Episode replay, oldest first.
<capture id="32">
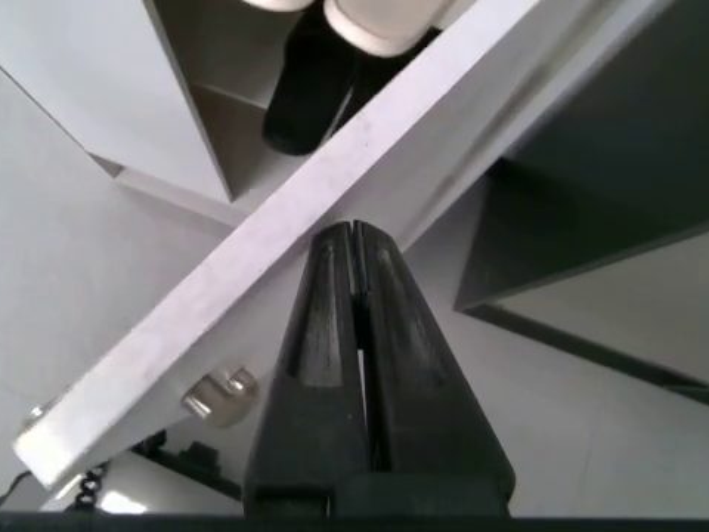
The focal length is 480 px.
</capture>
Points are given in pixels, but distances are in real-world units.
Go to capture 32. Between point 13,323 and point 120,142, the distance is 0.454 meters.
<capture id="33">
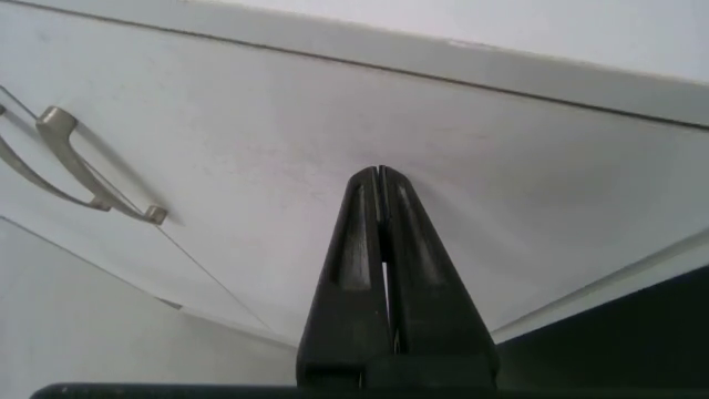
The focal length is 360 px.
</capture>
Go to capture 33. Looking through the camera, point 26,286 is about 0.906 meters away.
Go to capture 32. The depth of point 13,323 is 0.875 meters.
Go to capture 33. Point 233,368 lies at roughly 0.822 meters from the camera.
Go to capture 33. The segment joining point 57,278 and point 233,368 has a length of 0.519 meters.
